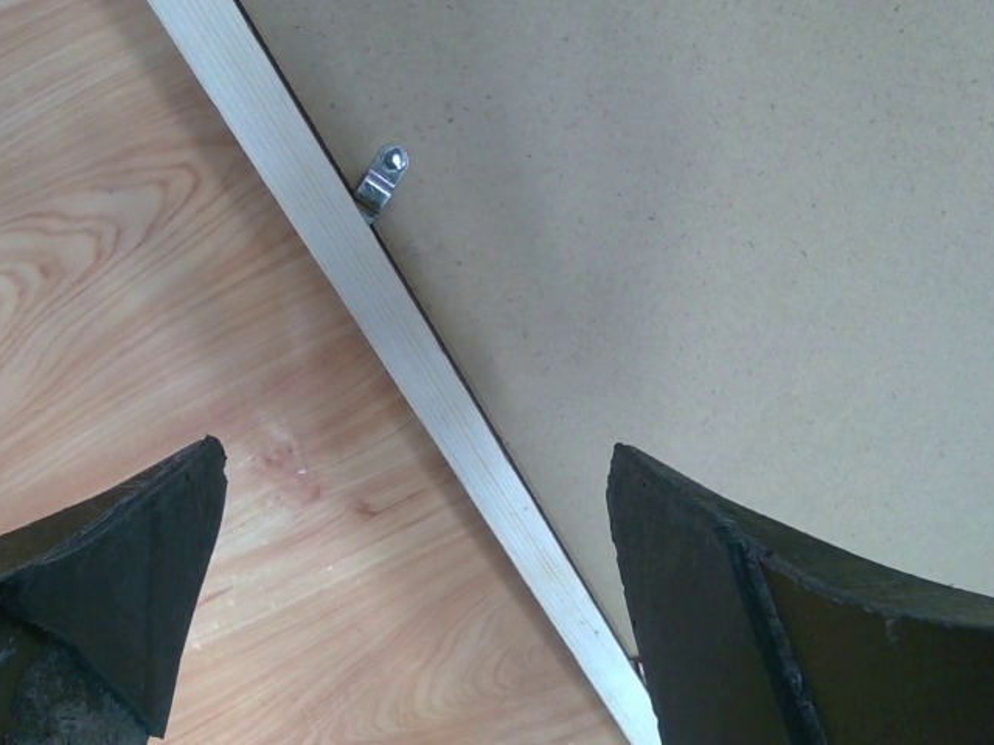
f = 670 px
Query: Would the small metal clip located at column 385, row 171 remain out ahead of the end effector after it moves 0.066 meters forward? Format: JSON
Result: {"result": true}
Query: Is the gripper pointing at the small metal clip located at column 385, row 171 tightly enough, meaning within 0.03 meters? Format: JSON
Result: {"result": true}
